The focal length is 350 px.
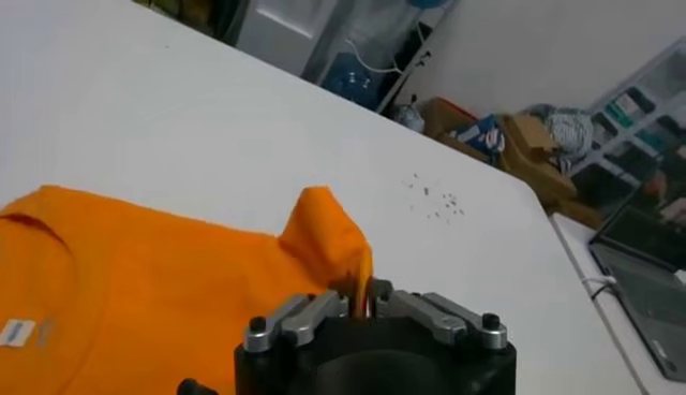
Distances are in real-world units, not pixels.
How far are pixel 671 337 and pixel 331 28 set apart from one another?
1626 mm

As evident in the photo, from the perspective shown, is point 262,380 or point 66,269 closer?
point 262,380

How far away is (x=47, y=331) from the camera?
21.3 centimetres

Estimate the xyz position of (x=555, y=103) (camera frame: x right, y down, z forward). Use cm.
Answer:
(130.8, -60.6, 218.0)

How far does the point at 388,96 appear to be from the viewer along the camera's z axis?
1.719 m

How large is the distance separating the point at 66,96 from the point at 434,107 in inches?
77.19

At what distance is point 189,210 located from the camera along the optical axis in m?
0.317

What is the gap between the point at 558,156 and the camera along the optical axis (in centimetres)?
213.9

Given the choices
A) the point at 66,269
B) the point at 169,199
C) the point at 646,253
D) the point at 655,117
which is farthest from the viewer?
the point at 655,117

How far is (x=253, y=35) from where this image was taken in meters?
1.428

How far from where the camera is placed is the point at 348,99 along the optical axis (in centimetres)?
171.9

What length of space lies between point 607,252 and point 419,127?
134.2cm

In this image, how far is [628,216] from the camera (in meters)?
0.685

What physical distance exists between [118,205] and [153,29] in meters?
0.278

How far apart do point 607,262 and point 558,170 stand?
1.720 meters

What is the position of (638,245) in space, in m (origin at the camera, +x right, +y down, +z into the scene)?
(0.607, 0.092, 0.724)

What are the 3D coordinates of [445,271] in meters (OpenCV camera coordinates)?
(0.127, 0.089, 0.451)

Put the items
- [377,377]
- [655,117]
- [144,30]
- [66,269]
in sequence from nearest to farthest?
[377,377] → [66,269] → [144,30] → [655,117]

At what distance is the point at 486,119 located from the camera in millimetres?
2052

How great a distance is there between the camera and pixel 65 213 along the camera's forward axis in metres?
0.258

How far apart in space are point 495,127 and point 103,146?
2.050 m

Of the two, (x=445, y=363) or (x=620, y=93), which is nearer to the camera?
(x=445, y=363)

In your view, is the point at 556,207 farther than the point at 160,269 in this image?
Yes
